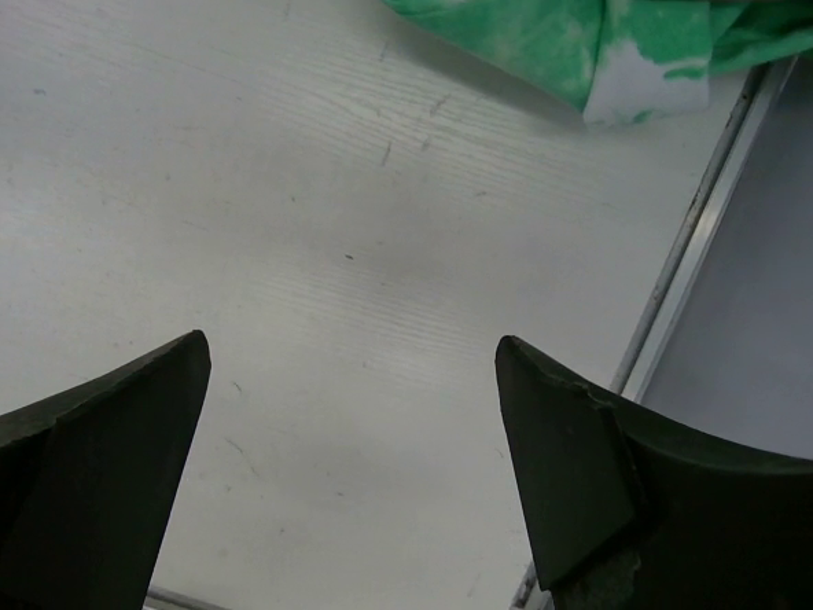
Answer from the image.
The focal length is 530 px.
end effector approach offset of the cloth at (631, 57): 13.5 cm.
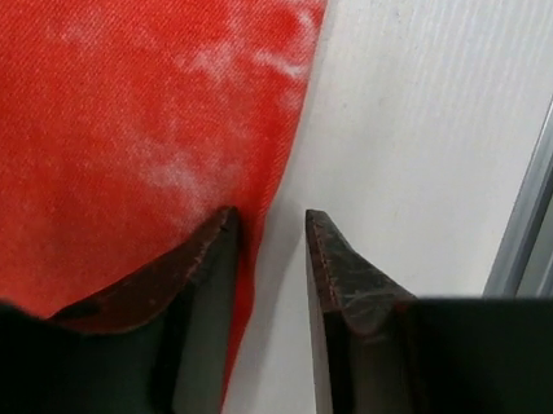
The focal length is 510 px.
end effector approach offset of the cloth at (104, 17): 2.9 cm.
